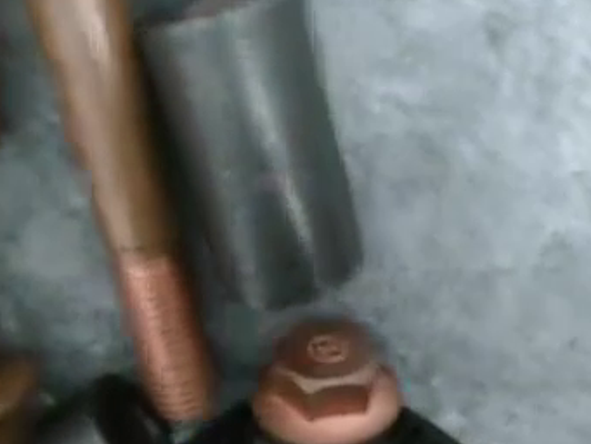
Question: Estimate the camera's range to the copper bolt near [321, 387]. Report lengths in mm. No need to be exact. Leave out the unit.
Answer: 98

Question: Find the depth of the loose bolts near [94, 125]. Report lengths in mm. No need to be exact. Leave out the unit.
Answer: 86

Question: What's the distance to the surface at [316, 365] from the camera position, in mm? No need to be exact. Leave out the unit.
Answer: 99

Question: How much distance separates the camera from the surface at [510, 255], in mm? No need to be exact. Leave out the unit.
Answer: 109

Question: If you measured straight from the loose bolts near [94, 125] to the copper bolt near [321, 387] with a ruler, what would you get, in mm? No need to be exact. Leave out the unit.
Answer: 41

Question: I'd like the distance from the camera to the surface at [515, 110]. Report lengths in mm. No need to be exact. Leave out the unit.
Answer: 100

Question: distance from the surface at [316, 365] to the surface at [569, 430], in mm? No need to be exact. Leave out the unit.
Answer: 51

